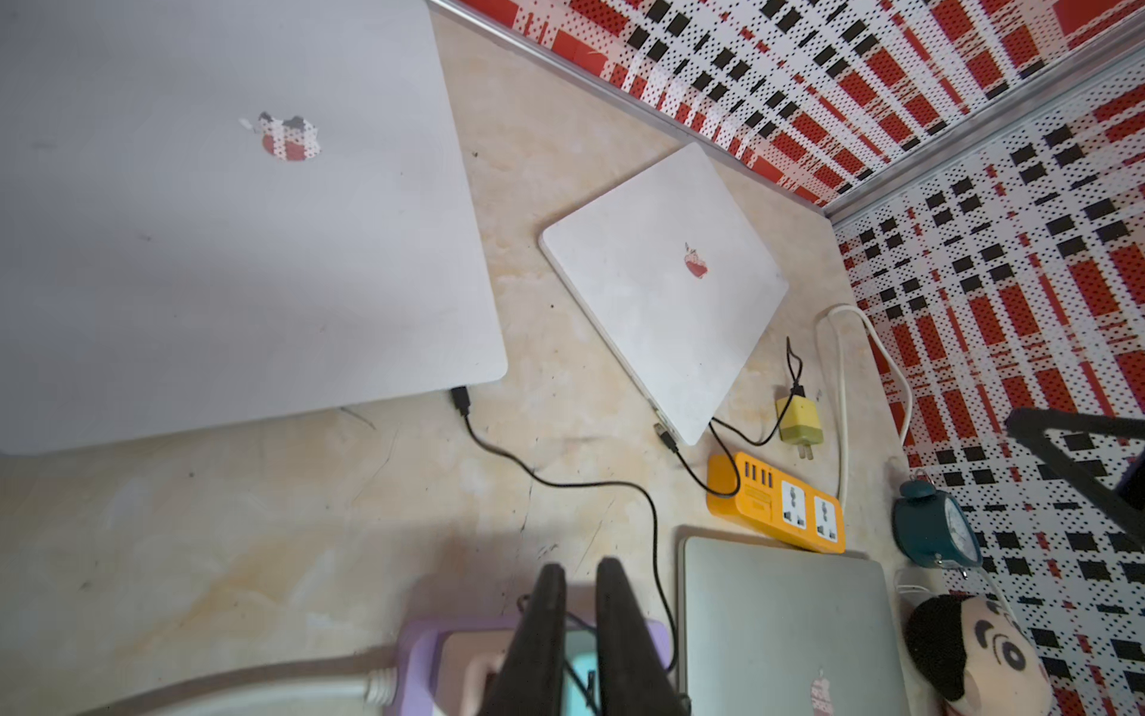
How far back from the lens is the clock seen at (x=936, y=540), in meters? 0.47 m.
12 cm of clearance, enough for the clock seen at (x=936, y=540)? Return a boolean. true
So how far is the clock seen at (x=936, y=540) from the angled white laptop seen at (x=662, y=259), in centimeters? Roughly 45 cm.
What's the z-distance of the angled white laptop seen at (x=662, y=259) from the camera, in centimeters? Around 40 cm.
